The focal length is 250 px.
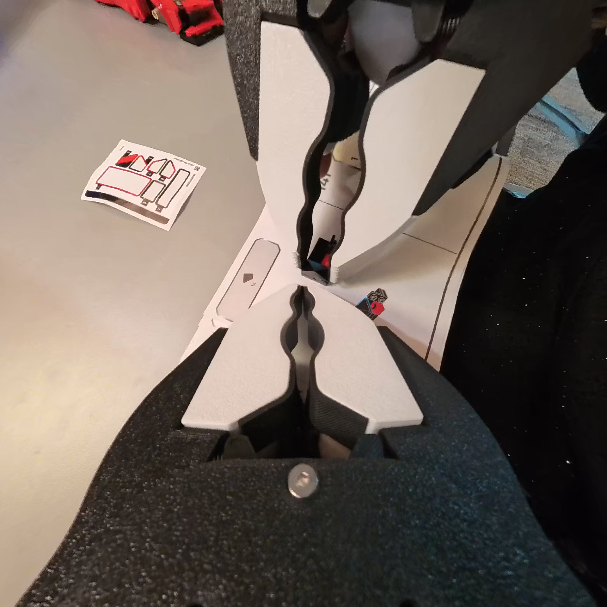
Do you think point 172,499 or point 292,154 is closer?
point 172,499

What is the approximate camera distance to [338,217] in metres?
0.158

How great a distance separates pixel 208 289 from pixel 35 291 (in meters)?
0.100

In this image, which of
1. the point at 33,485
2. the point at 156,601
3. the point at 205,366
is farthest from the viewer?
the point at 33,485

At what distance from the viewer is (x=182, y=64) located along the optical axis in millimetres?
201

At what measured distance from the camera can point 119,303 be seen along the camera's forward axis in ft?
0.484

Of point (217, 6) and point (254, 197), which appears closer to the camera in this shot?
point (254, 197)

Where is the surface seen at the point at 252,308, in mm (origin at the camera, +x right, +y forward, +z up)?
(-21, 107, -2)

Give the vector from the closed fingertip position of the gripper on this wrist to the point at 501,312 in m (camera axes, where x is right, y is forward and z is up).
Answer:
(0.154, 0.053, -0.016)

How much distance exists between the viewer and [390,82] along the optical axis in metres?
0.075

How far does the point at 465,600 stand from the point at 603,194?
284mm

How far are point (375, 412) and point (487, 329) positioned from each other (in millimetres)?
184

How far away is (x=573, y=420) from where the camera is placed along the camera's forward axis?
152mm

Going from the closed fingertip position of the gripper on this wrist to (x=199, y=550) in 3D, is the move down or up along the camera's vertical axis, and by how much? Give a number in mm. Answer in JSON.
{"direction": "down", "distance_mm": 49}

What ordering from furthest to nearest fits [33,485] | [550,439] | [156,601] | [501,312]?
[501,312] → [550,439] → [33,485] → [156,601]

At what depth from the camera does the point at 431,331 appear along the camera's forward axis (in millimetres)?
143

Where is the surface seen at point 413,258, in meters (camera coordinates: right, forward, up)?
(0.066, 0.153, 0.027)

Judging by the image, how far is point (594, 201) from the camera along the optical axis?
19.3cm

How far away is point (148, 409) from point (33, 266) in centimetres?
15.5

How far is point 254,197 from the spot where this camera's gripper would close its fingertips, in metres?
0.074

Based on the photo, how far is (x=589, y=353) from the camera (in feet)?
0.510

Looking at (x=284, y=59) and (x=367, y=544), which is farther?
(x=284, y=59)

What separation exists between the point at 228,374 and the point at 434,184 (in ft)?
0.296

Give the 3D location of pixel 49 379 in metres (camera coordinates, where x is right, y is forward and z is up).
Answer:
(-0.135, 0.135, -0.040)

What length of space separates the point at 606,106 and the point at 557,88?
1.589 m

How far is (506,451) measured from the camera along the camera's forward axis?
18.9 cm

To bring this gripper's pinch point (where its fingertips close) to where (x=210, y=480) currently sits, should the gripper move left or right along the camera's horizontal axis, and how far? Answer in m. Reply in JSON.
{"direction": "left", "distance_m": 0.018}
